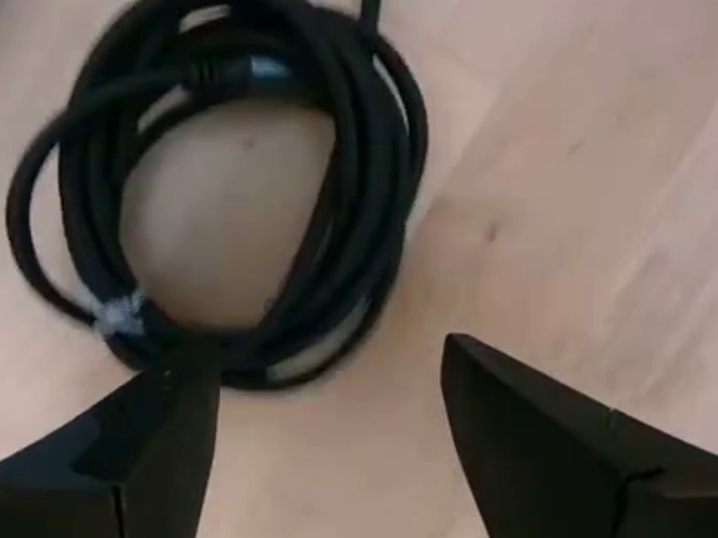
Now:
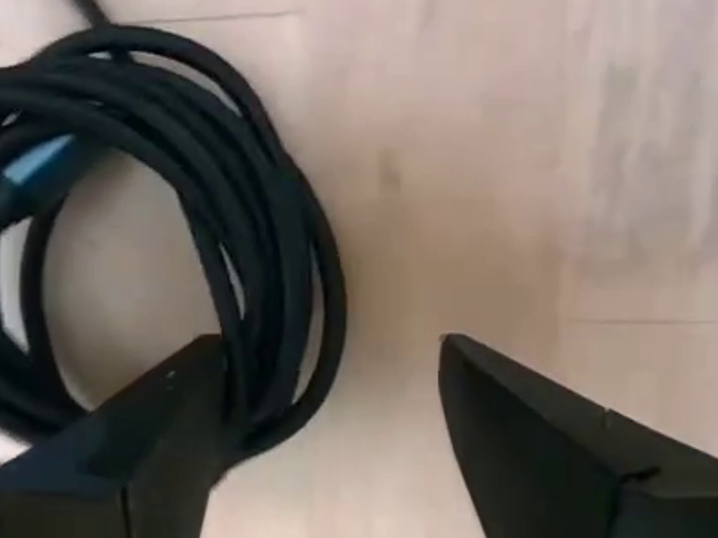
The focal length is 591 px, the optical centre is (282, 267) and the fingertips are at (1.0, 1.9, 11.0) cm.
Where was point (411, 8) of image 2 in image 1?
[569, 135]
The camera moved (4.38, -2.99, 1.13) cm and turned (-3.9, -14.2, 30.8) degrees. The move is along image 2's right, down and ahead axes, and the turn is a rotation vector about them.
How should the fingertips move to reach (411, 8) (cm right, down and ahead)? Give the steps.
Same point in image 1: (569, 135)
Lens distortion: small
Corrected for the turn = (569, 135) rotated by (3.9, 14.2, -30.8) degrees = (634, -126)
Parallax in x = 634 - 411 = 223 px
Pixels from centre = 634 - 282 = 352 px
Depth = (focal length × move right - pixels from centre × move ahead) / parallax = (591 × 4.38 - 352 × 1.13) / 223 = (2588.58 - 397.76) / 223 = 2190.82 / 223 = 9.8 cm
Right of the camera = (x - centre x) × depth / focal length = (411 - 282) × 9.8 / 591 = 2.1 cm
Down from the camera = (y - centre y) × depth / focal length = (8 - 267) × 9.8 / 591 = -4.3 cm
Offset = (right, down, depth) - fingertips = (2.1, -4.3, 9.8) - (1.0, 1.9, 11.0) = (1.1, -6.2, -1.2) cm
Is that point where the fingertips would close? no
